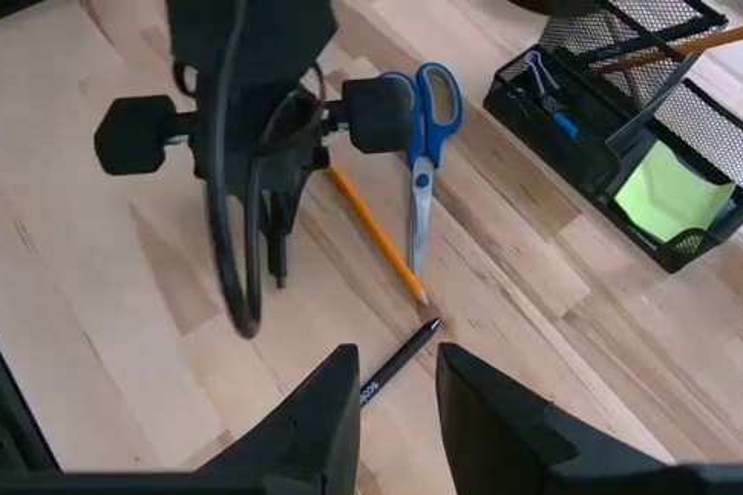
[request] Would nudging the scissors at 431,131 a little to the left in the camera's view make the gap between the scissors at 431,131 and the gripper larger or smaller?
[reply] smaller
[request] If the organizer at 631,108 were slid sideways to the nearer side edge of the photo, which edge would it reach, left or right?
[reply] right
[request] Which of the pencil at 363,212 or the scissors at 431,131 would a wiper moving upward from the image's bottom border reach sooner?
[reply] the pencil
